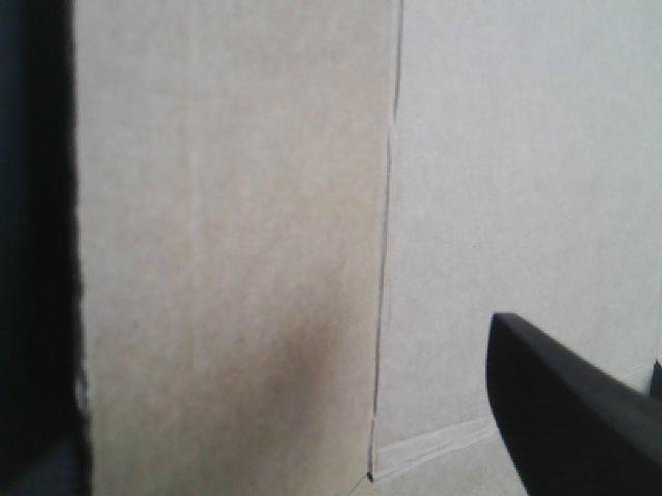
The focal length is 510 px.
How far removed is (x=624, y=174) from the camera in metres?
0.218

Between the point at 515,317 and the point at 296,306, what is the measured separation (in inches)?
2.24

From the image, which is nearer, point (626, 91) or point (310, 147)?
point (310, 147)

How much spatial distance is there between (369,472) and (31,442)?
0.396 ft

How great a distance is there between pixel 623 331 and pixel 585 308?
0.113 ft

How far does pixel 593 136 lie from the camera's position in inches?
7.98

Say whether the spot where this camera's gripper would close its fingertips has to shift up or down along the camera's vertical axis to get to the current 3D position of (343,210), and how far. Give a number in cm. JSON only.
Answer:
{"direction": "up", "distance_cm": 3.5}

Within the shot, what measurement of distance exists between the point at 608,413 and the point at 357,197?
86mm

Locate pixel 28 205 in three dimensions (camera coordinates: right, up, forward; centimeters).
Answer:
(-5.9, 0.3, 10.2)

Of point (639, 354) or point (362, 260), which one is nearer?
point (362, 260)

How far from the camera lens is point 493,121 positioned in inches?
6.81

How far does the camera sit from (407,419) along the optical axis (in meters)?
0.171

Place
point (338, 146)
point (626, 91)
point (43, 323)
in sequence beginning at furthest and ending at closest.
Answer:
1. point (626, 91)
2. point (338, 146)
3. point (43, 323)

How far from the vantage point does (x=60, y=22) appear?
10.1 centimetres

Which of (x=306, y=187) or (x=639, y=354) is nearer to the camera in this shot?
(x=306, y=187)

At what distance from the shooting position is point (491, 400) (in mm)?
117

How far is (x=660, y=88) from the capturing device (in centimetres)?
22.2

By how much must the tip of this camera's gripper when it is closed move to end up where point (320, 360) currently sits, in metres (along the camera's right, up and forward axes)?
(-0.004, -0.008, 0.028)

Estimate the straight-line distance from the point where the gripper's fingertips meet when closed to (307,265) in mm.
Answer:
30

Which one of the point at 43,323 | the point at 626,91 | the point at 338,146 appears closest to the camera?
the point at 43,323

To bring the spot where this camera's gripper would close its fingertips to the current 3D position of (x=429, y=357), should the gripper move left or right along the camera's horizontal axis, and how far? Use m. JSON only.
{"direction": "right", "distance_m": 0.033}

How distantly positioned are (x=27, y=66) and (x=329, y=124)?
7.1cm

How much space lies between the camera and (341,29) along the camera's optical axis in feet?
0.451

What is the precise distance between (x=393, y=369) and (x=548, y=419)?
7.6 centimetres

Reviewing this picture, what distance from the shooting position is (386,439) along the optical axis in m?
0.167

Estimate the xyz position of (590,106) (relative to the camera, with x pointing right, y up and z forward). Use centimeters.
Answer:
(10.1, 4.5, 19.9)

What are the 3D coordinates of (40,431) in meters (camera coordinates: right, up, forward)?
(-0.042, -0.030, 0.075)
